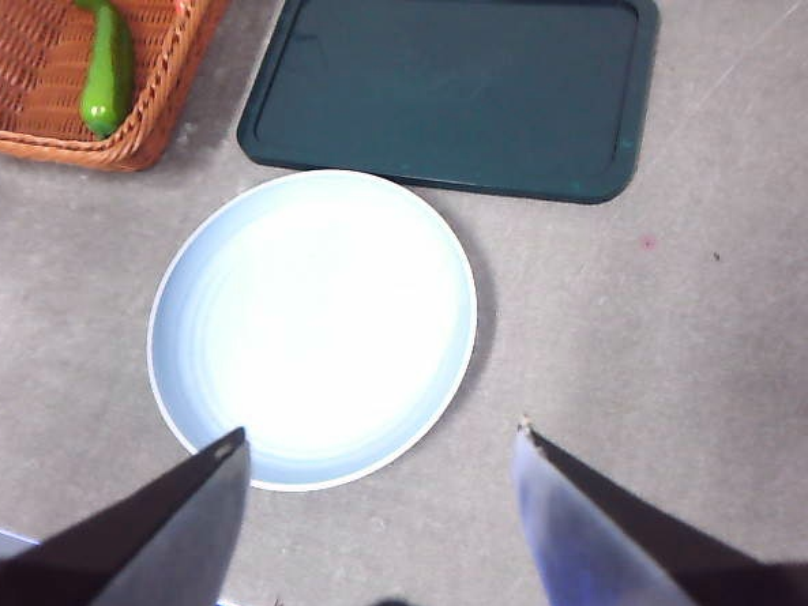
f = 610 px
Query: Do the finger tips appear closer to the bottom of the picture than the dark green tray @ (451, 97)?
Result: yes
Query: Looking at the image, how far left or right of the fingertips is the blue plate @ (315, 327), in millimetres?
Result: left by 41 millimetres
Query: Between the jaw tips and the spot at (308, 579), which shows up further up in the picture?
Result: the jaw tips
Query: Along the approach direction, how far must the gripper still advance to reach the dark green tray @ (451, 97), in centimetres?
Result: 32.8 centimetres
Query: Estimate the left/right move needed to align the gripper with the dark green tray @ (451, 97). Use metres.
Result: right by 0.047 metres
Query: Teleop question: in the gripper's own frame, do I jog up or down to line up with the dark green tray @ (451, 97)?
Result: up
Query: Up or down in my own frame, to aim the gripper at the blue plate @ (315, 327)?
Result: down
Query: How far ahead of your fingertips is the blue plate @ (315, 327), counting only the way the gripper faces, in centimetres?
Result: 24.0 centimetres
